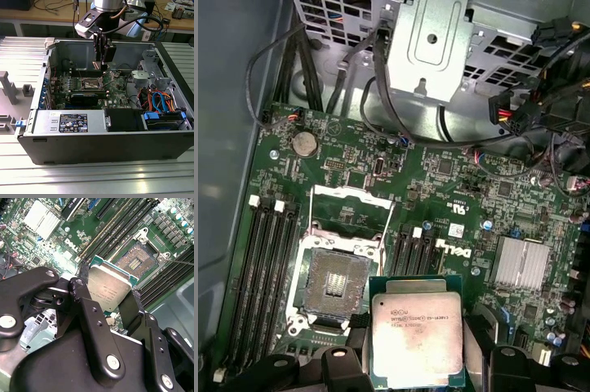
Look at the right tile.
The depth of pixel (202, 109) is 0.18 meters.
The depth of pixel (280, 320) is 0.28 meters.
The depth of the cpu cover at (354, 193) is 0.28 meters.
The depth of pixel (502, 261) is 0.28 meters.
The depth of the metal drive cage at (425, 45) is 0.20 meters.
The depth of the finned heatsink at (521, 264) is 0.29 meters.
